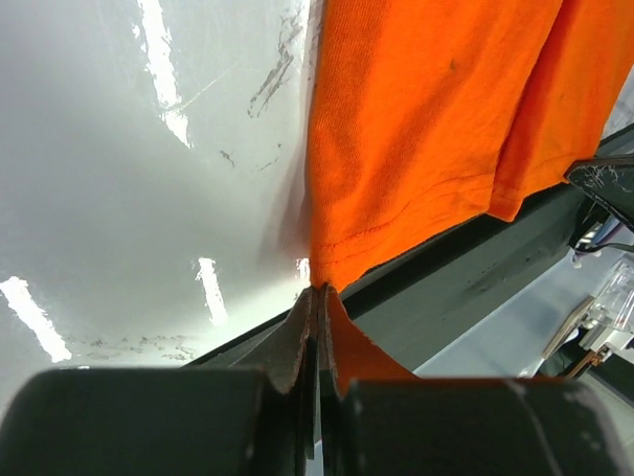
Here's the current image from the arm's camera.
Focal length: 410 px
Prompt: what depth is the spot at pixel (x=232, y=137) at
Response: Close to 110 mm.

Prompt: Estimate depth: the spot at pixel (x=407, y=420).
Response: Around 31 mm.

Prompt: The spot at pixel (x=470, y=281) or the spot at pixel (x=155, y=272): which one is farther away from the camera?
Response: The spot at pixel (x=470, y=281) is farther.

Prompt: At what distance from the camera does the spot at pixel (x=433, y=195) appear?
Response: The spot at pixel (x=433, y=195) sits about 182 mm away.

Prompt: How far do you reckon the spot at pixel (x=493, y=253) is from the spot at pixel (x=470, y=281)?
Response: Close to 25 mm.

Prompt: Find the real distance, not the image one, between the spot at pixel (x=433, y=195) and the spot at pixel (x=407, y=420).
Response: My estimate is 161 mm.

